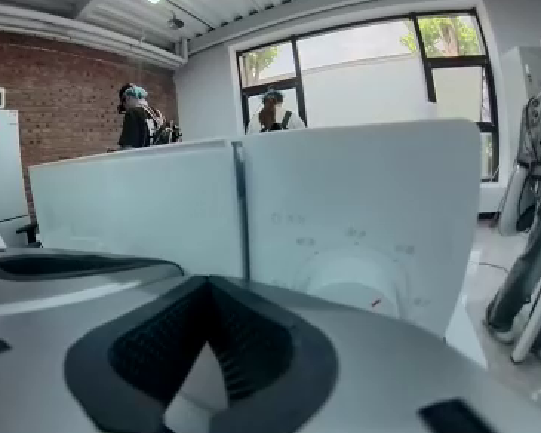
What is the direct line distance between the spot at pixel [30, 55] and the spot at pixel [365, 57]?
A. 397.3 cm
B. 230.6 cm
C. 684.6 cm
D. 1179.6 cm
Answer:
A.
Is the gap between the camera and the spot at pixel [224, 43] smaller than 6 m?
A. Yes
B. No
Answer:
A.
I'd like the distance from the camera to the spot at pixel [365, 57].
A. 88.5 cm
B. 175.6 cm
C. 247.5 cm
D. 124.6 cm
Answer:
C.
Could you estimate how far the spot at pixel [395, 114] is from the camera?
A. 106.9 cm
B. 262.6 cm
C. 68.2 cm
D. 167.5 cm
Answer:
B.
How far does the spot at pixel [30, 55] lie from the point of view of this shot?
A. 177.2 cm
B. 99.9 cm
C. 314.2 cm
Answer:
B.
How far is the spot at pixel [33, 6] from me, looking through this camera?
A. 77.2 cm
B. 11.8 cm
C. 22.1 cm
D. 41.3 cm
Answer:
A.
